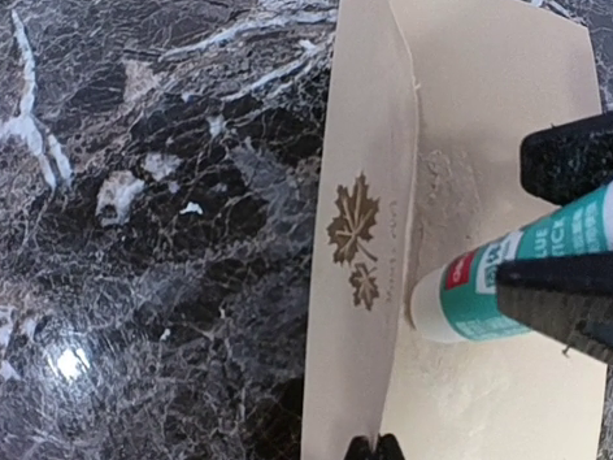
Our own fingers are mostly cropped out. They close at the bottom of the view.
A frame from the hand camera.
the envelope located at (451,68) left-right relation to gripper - right
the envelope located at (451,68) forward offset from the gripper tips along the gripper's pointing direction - 3.6 inches
